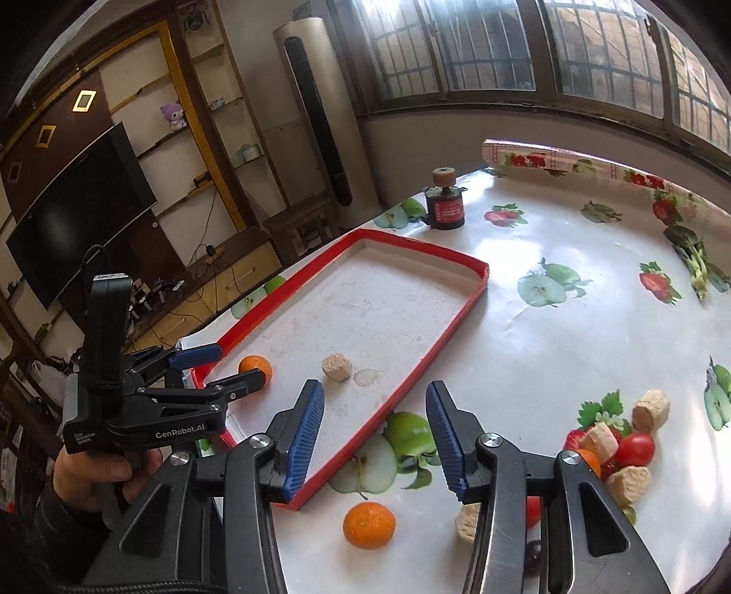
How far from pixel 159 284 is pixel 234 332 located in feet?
5.914

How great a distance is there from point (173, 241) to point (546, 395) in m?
2.238

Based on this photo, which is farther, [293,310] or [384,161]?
[384,161]

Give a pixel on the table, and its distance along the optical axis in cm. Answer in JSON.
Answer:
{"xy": [571, 329], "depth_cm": 22.8}

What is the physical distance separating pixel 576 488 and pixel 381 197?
2.398 metres

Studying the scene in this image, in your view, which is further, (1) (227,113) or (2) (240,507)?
(1) (227,113)

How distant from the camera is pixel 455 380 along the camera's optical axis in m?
0.231

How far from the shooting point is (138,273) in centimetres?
150.6

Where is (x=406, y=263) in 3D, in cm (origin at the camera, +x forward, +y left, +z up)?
(35.8, -4.4, 6.6)

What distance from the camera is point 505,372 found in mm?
222

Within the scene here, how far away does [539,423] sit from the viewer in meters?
0.180

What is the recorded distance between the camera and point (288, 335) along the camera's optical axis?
0.316 meters

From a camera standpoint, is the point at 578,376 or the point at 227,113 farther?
the point at 227,113

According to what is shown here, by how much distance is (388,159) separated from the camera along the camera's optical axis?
1.864 metres

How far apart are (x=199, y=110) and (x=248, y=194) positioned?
2.524 feet

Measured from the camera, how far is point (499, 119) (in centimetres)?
106.5

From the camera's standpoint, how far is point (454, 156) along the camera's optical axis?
1.446 m

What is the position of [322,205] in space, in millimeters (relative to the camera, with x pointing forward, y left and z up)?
(1544, 292, 639)
